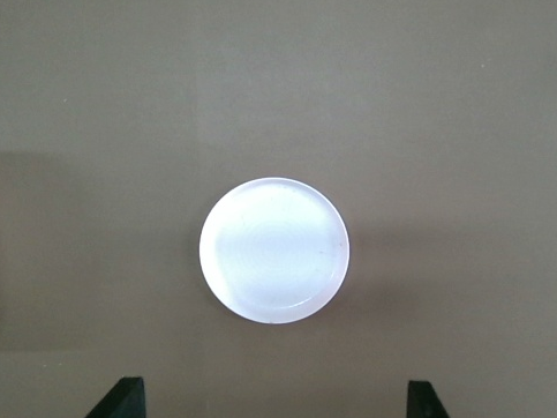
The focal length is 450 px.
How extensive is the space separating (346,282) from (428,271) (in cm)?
10.8

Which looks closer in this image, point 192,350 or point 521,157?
point 521,157

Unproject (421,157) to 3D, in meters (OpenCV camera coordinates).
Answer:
(0.179, -0.064, 0.549)

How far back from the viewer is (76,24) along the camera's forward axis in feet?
1.806

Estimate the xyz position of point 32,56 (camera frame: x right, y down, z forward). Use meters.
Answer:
(-0.291, -0.181, 0.557)

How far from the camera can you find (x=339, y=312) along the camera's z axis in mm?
577

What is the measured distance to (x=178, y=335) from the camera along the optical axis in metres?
0.591

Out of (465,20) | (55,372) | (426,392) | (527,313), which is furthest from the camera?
(55,372)

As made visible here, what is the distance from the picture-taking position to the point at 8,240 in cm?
58.5

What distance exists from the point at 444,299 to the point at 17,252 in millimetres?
553

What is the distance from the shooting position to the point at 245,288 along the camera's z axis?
0.574m

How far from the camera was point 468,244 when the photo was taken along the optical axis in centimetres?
55.9

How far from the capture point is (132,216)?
0.575 meters

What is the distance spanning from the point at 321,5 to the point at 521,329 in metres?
0.489

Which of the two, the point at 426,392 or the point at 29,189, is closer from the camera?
the point at 426,392

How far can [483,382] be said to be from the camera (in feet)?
1.899

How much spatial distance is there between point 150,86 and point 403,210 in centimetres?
34.6

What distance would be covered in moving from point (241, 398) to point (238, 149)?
33.2cm

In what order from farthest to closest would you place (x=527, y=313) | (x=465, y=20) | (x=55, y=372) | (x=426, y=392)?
(x=55, y=372), (x=527, y=313), (x=465, y=20), (x=426, y=392)

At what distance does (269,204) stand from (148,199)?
15.2 cm

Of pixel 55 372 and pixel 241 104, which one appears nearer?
pixel 241 104

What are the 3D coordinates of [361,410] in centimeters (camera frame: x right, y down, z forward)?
(11.4, 27.5, 59.1)

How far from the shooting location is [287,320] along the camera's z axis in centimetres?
56.3
